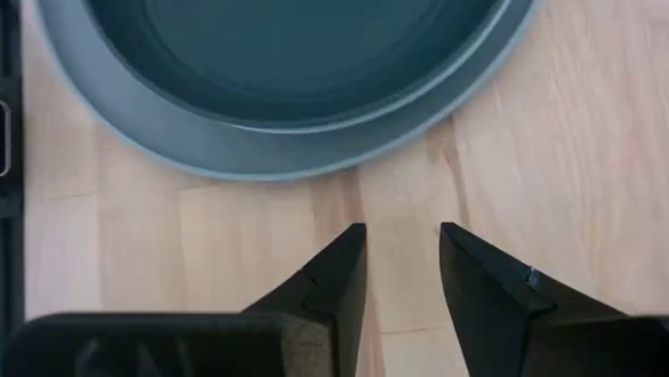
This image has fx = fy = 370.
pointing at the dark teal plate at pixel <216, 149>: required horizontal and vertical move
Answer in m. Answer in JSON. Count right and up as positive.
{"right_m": -0.083, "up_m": 0.004}

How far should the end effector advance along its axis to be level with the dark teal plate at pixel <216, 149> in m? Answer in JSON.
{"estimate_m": 0.076}

